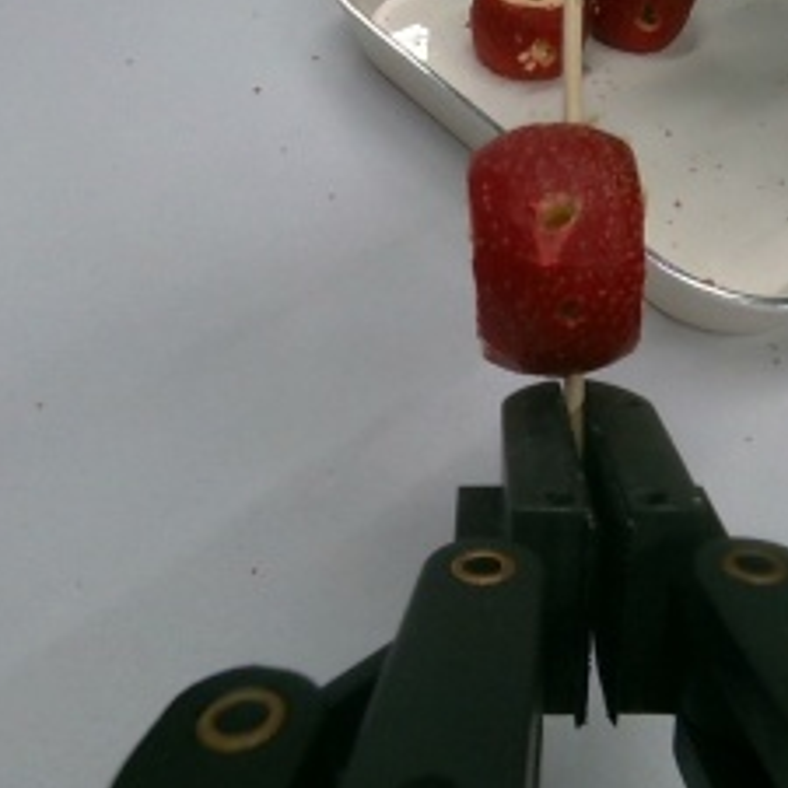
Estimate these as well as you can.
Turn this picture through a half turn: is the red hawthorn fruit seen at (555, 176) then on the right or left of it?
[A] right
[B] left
B
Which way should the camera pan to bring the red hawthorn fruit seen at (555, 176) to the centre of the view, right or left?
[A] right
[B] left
A
